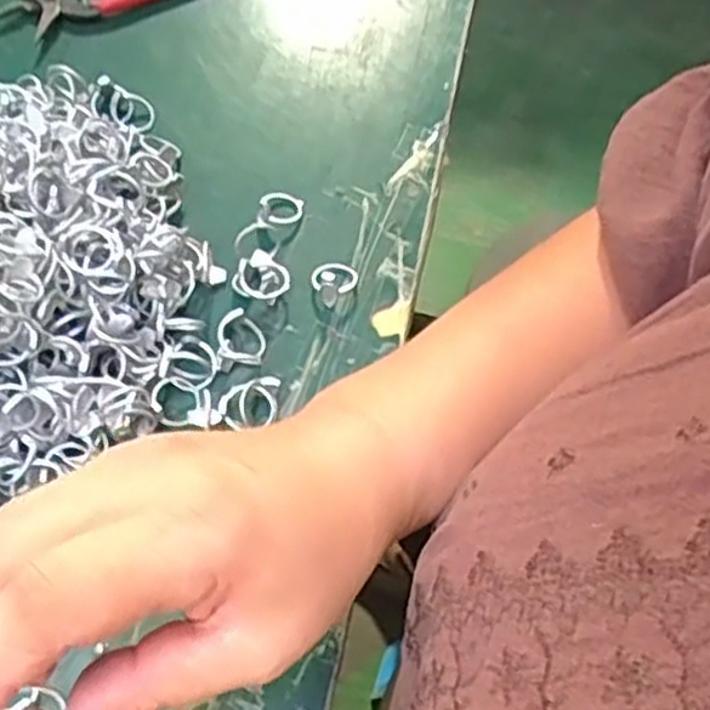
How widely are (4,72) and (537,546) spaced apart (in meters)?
0.366

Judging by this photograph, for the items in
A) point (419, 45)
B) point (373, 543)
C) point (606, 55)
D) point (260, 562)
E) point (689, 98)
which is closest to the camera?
point (260, 562)

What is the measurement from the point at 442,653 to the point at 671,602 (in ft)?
0.213

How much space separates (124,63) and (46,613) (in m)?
0.331

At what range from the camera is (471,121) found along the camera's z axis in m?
1.446

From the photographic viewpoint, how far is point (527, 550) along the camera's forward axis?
0.202 m

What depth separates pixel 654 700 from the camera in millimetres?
164

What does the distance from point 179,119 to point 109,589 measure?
29.4 centimetres

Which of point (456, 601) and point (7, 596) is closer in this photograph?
point (7, 596)

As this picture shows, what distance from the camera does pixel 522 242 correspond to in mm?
1308

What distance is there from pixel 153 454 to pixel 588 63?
4.721 ft

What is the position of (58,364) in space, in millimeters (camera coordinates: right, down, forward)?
(-119, 4, 339)

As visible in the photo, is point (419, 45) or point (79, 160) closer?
point (79, 160)

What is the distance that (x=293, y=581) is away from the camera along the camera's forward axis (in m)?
0.210

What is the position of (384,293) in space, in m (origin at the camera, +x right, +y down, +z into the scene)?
(0.013, -0.027, 0.376)

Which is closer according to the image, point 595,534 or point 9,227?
point 595,534

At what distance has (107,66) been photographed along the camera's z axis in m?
0.431

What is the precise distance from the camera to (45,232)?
34.5 cm

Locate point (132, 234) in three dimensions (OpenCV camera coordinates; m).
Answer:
(-0.093, -0.050, 0.357)

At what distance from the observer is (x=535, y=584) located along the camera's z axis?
195 millimetres

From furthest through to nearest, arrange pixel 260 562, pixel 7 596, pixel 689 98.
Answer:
pixel 689 98
pixel 260 562
pixel 7 596

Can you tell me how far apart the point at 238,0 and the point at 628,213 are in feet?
0.881

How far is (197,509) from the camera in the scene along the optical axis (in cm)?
19.3
